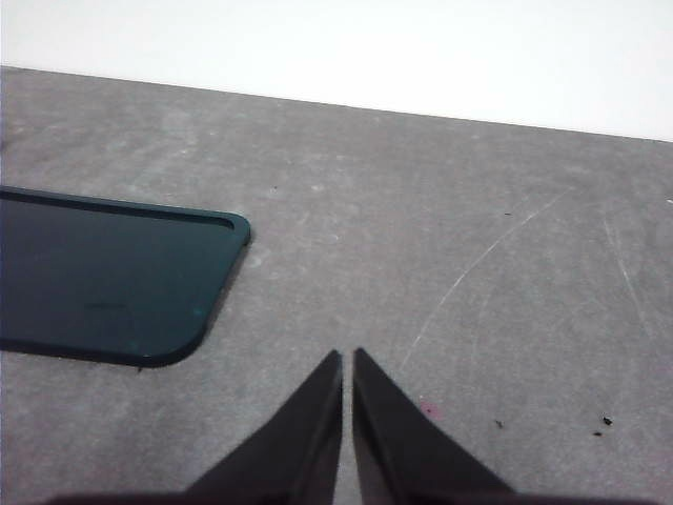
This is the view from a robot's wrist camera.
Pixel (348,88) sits 68.2 cm from the camera.
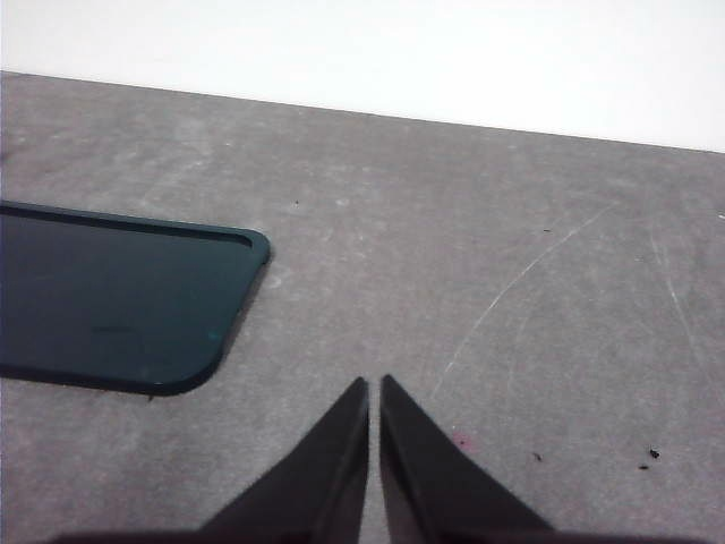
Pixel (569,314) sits 35.3 cm from the camera.
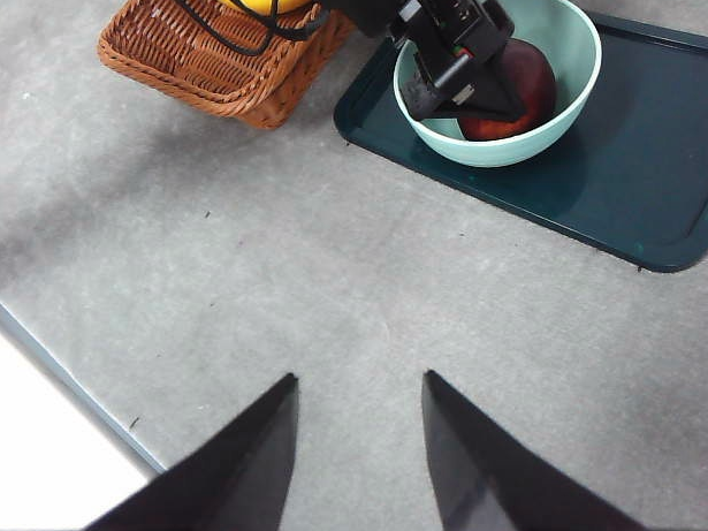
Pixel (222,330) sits 36.1 cm from the camera.
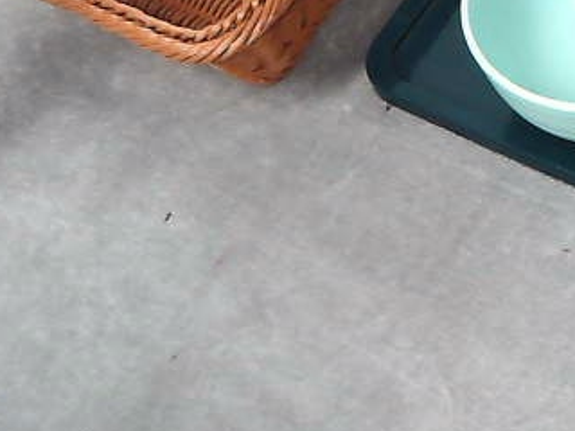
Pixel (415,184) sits 37.2 cm from the camera.
